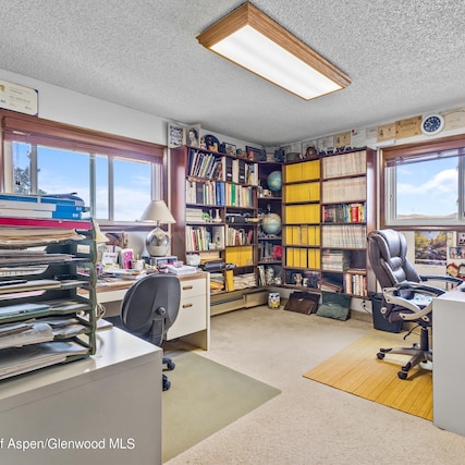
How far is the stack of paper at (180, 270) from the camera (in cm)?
286.3
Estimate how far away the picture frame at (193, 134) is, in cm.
361.7
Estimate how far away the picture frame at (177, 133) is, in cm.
355.3
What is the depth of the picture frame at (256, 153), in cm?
453.9
